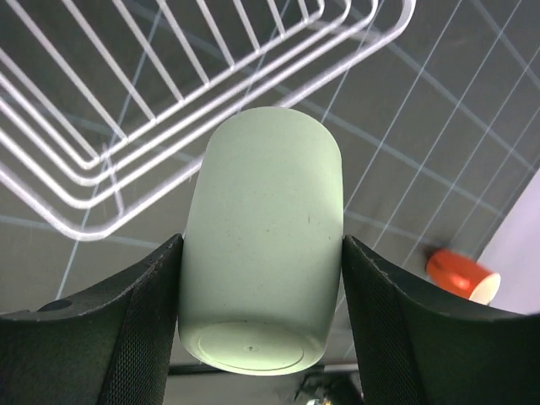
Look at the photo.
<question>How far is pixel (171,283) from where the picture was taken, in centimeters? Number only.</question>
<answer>12.4</answer>
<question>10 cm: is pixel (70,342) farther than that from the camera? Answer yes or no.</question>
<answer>no</answer>
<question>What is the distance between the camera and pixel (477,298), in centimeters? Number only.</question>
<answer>57.4</answer>
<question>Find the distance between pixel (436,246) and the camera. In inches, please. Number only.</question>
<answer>25.0</answer>
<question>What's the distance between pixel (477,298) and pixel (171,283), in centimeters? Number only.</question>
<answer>61.7</answer>
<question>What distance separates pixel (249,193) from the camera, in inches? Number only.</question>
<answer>4.9</answer>
